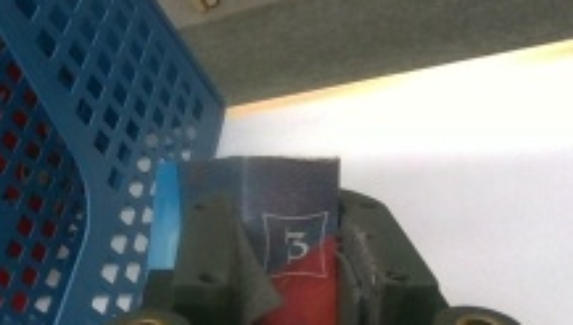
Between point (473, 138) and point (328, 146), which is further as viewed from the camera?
point (328, 146)

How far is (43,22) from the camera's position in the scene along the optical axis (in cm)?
27.3

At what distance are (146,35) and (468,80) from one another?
7.95 inches

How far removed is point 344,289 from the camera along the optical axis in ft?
0.29

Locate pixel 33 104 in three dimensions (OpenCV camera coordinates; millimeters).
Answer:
(-168, -39, 369)

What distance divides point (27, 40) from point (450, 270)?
0.24 metres

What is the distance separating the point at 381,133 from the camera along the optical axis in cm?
37.1

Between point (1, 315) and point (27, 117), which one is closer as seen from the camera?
point (1, 315)

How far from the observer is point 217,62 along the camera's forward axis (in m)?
1.64

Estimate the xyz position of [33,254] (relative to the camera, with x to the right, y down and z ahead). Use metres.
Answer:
(-0.163, 0.059, 0.351)

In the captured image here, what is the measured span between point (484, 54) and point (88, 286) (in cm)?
119.3

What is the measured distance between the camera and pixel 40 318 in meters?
0.34

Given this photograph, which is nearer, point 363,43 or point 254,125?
point 254,125

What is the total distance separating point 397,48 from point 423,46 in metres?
0.06

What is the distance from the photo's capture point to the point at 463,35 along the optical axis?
4.457 ft

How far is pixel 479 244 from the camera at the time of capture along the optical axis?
0.990 ft

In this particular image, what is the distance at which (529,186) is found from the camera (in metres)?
0.31
